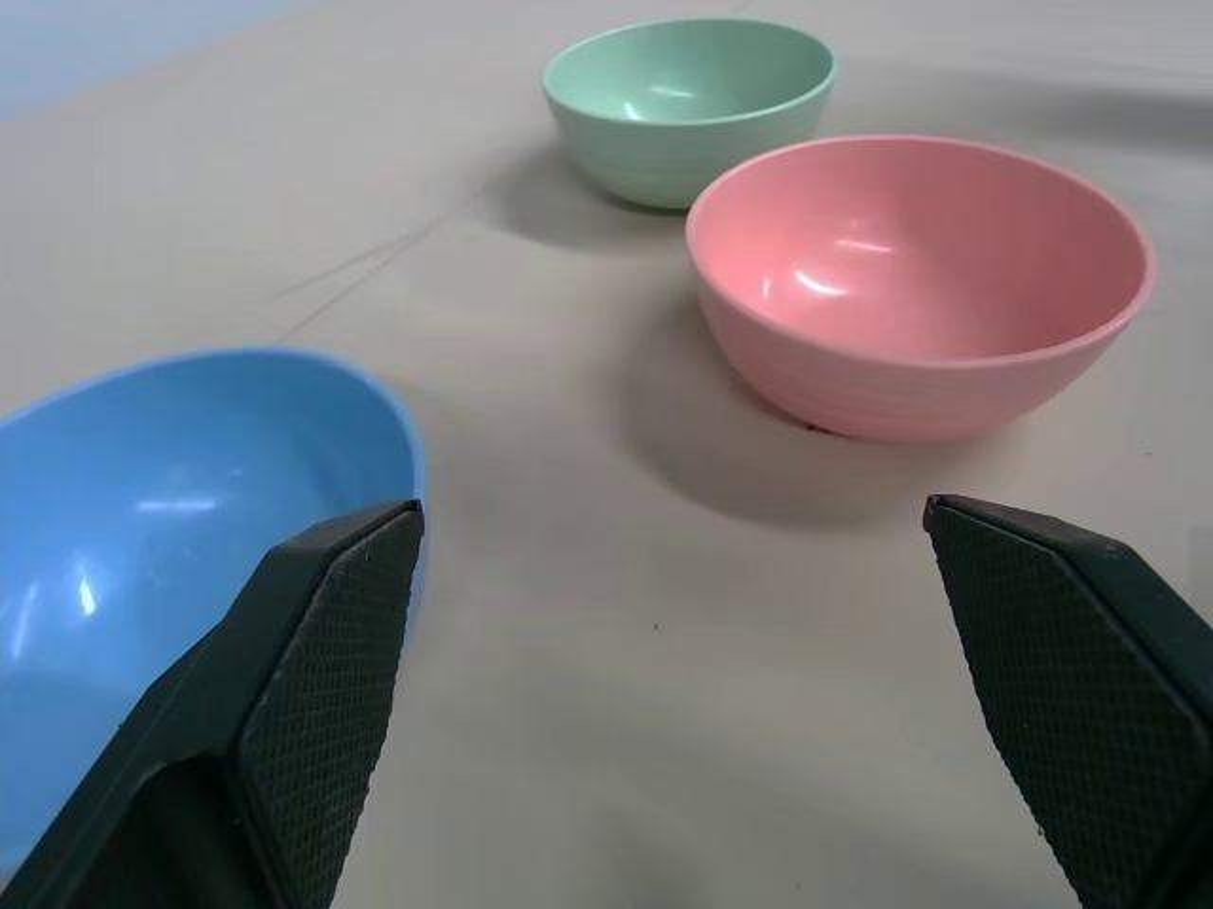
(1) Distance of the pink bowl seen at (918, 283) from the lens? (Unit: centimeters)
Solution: 26.9 centimeters
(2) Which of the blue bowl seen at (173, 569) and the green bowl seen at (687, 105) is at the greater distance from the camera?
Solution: the green bowl
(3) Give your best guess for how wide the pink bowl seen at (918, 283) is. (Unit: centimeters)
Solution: 11.8 centimeters
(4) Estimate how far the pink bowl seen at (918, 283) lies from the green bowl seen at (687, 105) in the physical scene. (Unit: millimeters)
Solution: 176 millimeters
